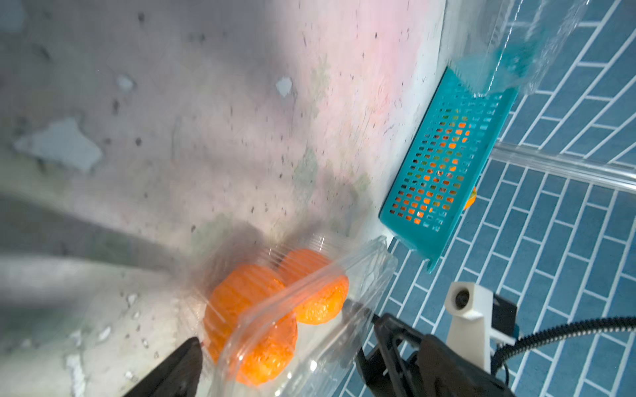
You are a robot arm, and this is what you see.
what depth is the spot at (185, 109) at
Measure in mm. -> 87
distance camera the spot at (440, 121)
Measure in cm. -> 35.1
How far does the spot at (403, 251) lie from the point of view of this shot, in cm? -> 62.8
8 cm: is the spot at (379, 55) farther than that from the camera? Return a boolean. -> true
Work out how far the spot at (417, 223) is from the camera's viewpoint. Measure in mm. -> 342
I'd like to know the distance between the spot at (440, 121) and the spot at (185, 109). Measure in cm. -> 37.7
